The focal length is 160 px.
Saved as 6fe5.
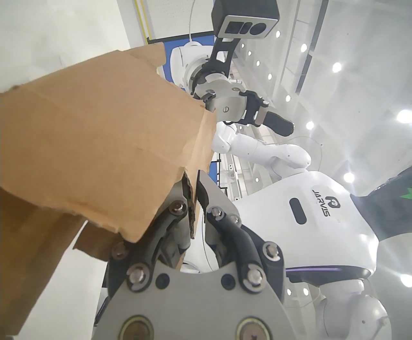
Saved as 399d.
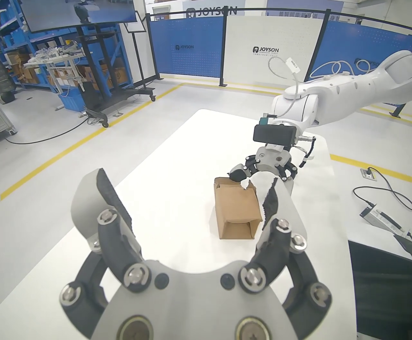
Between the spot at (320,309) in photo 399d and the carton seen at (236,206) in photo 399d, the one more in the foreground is the spot at (320,309) in photo 399d.
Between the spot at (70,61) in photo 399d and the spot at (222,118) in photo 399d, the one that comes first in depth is the spot at (222,118) in photo 399d.
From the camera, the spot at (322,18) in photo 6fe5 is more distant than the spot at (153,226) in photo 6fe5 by 3.121 m.
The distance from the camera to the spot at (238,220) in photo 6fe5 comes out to 0.087 m.
